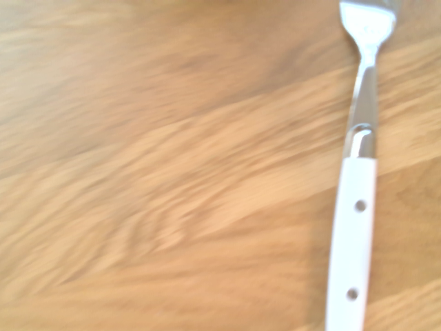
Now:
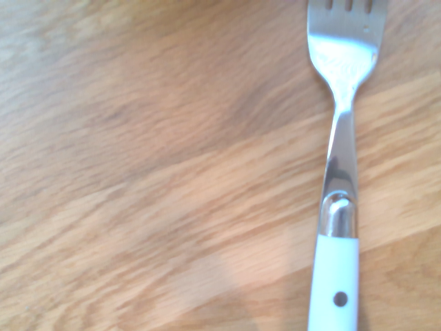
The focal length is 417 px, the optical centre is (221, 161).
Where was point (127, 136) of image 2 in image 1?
[195, 80]
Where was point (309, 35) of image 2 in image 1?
[341, 3]
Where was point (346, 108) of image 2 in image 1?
[371, 61]
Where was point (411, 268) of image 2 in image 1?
[416, 191]
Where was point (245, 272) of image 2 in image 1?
[285, 189]
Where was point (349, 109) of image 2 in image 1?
[373, 61]
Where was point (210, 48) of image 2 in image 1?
[262, 12]
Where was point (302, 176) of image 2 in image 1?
[332, 116]
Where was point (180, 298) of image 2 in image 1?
[234, 208]
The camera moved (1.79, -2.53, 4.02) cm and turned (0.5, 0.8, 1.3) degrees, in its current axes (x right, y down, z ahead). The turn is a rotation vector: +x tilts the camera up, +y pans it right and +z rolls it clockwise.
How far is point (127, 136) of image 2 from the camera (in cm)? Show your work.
Match in image 1: (195, 80)
Lens distortion: small
Corrected for the turn = (195, 80) rotated by (-0.5, -0.8, -1.3) degrees = (187, 84)
Parallax in x = 187 - 127 = 60 px
Pixels from centre = 187 - 221 = -34 px
Depth = (focal length · move right - pixels from centre · move ahead) / parallax = (417 · 1.79 - (-34) · 4.02) / 60 = (746.43 - (-136.68)) / 60 = 883.11 / 60 = 14.7 cm
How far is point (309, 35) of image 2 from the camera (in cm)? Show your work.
Match in image 1: (341, 3)
Lens distortion: small
Corrected for the turn = (341, 3) rotated by (-0.5, -0.8, -1.3) degrees = (331, 5)
Parallax in y = 5 - 35 = -30 px
Pixels from centre = 5 - 161 = -156 px
Depth = (focal length · move down - pixels from centre · move ahead) / parallax = (417 · (-2.53) - (-156) · 4.02) / (-30) = (-1055.01 - (-627.12)) / (-30) = -427.89 / (-30) = 14.3 cm
